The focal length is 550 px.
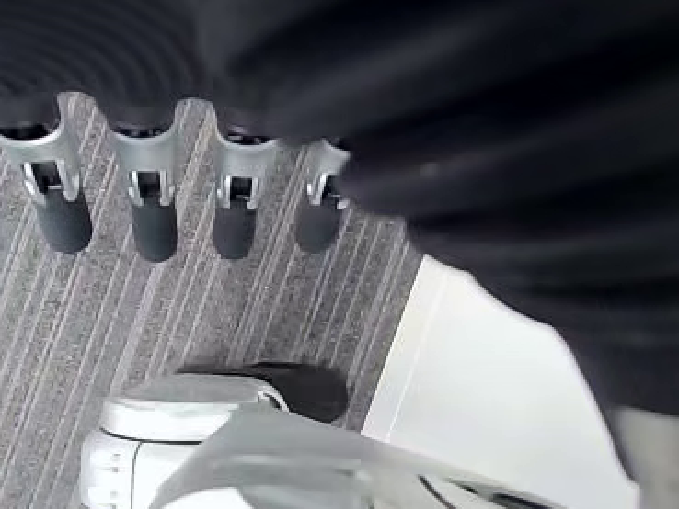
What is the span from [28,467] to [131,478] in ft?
0.950

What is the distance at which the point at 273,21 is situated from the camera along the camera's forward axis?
6.6 cm

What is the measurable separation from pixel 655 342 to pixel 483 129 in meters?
0.033

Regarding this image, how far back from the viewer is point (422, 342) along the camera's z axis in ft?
1.736

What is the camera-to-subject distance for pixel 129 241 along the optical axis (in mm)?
541

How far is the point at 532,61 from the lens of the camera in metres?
0.062

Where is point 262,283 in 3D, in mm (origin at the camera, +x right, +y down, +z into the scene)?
(-78, 30, 560)

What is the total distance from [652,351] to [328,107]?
5.0 cm

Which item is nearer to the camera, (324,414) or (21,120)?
(21,120)

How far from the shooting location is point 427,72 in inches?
2.57

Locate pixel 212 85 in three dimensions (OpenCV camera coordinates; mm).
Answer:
(-19, -25, 82)

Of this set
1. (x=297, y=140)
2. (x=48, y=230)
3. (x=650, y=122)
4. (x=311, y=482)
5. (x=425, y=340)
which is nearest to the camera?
(x=650, y=122)

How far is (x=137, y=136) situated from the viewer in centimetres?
13.4

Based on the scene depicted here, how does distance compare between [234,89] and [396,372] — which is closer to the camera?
[234,89]

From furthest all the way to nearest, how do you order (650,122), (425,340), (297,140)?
(425,340) > (297,140) > (650,122)

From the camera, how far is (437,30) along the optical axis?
0.202 ft

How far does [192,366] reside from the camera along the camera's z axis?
1.778ft

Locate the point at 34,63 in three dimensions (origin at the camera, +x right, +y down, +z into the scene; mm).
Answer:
(-45, -28, 78)

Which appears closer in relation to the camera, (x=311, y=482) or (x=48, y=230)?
(x=311, y=482)

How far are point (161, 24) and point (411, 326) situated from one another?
20.38 inches

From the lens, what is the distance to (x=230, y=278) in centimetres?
55.6
